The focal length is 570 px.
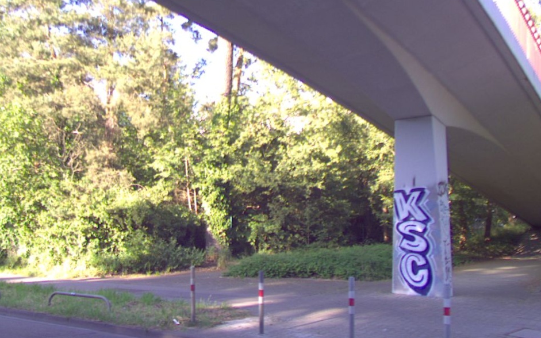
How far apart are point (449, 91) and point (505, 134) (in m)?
4.36

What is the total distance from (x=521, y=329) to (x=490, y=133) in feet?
26.8

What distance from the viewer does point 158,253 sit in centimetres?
1938

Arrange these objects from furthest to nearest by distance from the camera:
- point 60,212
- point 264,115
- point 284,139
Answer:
point 284,139 → point 264,115 → point 60,212

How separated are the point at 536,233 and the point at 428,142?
2607cm

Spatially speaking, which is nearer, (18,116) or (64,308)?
(64,308)

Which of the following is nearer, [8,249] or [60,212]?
[60,212]

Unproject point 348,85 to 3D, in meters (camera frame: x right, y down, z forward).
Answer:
(1.60, -1.74, 13.13)

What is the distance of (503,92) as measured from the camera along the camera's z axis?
46.1 feet

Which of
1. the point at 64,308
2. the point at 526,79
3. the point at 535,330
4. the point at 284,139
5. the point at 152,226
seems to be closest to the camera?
the point at 535,330

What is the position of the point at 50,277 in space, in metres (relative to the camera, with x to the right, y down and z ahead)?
(-7.27, 3.49, 17.99)

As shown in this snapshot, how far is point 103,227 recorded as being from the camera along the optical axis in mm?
18970

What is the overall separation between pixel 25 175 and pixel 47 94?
305 centimetres

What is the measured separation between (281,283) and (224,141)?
6.01 meters

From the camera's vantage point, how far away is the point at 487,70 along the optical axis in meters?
12.7

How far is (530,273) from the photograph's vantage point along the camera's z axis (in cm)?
2084

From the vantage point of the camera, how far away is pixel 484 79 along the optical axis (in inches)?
514

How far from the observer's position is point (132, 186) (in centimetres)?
2080

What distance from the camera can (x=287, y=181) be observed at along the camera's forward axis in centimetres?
2204

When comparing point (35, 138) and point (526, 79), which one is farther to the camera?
point (35, 138)

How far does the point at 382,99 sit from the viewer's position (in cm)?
1267

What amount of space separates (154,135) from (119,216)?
4.30 m

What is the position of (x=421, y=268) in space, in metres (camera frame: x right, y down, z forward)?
(3.24, 2.15, 13.34)
